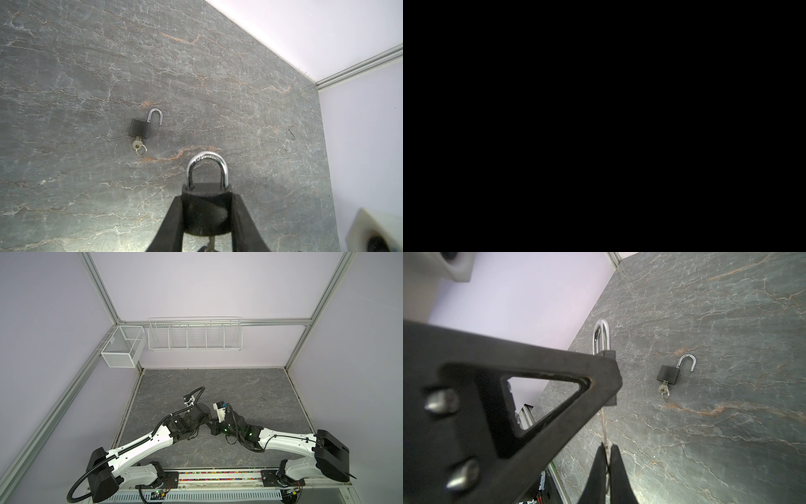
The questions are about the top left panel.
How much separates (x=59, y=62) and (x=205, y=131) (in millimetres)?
278

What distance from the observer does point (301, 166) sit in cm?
46.6

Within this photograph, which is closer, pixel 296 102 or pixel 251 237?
pixel 251 237

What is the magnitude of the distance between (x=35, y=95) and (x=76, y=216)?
173mm

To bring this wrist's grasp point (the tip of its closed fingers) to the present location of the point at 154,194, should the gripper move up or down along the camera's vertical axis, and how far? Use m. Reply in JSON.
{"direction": "down", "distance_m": 0.063}

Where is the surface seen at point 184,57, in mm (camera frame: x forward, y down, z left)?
(344, -150, 48)

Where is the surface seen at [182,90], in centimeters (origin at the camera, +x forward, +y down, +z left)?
(32.1, -7.2, 4.8)

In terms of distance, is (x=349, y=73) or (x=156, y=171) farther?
(x=349, y=73)

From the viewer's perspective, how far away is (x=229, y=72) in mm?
408

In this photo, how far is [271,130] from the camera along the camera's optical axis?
0.436 metres

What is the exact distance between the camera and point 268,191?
37.3cm

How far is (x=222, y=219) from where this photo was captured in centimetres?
8.4

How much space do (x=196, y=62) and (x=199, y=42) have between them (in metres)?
0.061

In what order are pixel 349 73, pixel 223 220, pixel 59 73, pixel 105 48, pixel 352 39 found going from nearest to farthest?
pixel 223 220, pixel 59 73, pixel 105 48, pixel 352 39, pixel 349 73

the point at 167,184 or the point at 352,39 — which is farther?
the point at 352,39

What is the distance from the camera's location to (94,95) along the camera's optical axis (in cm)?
23.9

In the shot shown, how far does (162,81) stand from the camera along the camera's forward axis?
30.3 centimetres

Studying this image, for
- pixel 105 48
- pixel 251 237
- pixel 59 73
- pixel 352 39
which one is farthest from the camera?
pixel 352 39

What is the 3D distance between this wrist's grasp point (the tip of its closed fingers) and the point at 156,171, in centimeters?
18.7

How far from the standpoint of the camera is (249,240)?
6.1 centimetres

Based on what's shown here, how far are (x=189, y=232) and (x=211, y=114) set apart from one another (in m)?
0.274

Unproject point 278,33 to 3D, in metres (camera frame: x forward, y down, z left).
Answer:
(0.520, -0.311, -0.274)

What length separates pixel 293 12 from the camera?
1.501ft

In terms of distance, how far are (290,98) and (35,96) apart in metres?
0.657

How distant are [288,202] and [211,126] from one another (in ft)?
1.010

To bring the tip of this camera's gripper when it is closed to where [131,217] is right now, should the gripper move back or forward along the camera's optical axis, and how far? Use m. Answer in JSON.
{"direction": "forward", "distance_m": 0.130}

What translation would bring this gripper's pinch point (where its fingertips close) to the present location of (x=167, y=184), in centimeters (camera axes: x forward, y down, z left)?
(16.7, 5.2, 6.7)
